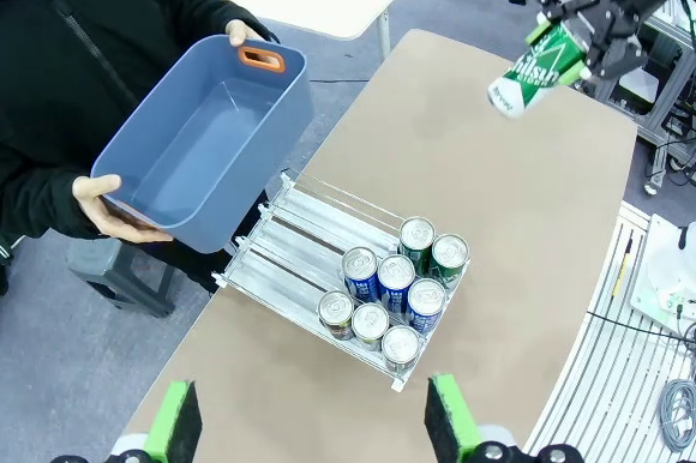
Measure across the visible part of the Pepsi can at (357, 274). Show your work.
True span: about 4.3 cm
Endpoints: (345, 275), (376, 274)
Apparent span = sqrt((376 - 345)^2 + (275 - 274)^2) = 31 px
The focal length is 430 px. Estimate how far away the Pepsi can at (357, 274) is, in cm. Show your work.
Depth = focal length * true span / apparent span = 430 * 4.3 / 31 = 59.6 cm
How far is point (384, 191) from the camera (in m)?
0.791
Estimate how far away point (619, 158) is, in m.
0.728
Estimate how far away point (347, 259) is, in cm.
60.7
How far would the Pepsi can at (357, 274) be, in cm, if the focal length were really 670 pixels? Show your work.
Depth = focal length * true span / apparent span = 670 * 4.3 / 31 = 92.9 cm
